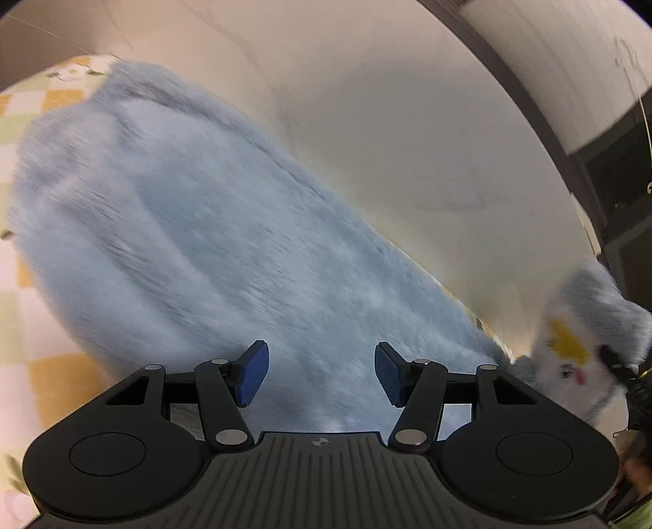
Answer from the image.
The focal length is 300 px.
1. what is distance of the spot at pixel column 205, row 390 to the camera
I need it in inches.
3.1 in
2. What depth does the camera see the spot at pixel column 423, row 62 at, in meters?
0.256 m
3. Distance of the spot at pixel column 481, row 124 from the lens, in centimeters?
28.9 cm
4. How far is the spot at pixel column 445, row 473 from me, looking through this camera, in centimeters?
4.7 cm
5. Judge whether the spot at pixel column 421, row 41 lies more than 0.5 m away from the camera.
no
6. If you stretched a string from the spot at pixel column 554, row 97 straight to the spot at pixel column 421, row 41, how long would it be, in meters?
0.284 m
